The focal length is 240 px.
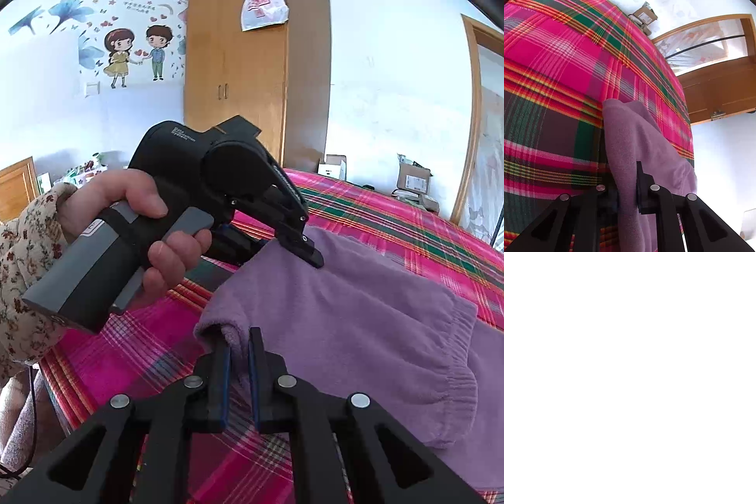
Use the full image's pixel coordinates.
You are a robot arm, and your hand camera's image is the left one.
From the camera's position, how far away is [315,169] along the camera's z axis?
149.0cm

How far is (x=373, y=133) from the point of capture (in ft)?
4.07

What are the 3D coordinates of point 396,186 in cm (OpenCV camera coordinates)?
(91.2, -43.3, 127.2)

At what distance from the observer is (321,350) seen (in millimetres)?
140

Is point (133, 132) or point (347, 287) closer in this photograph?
point (347, 287)

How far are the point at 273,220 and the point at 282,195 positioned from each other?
0.78 inches

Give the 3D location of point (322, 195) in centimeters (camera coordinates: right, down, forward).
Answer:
(14.6, -11.9, 47.4)

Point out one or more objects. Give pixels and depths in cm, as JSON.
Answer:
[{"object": "purple garment", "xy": [358, 310], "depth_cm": 16.6}]

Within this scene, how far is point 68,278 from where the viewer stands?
0.08 metres

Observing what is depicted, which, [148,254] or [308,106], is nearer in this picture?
[148,254]

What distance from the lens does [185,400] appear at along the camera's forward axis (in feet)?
0.20

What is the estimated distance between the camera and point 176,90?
1.32m

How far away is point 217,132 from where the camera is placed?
12.9 centimetres

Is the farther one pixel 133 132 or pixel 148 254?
pixel 133 132

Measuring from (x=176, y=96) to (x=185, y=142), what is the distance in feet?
5.50

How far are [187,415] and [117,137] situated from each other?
1573 millimetres

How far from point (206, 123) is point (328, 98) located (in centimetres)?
82.6

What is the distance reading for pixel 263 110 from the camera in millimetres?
1074
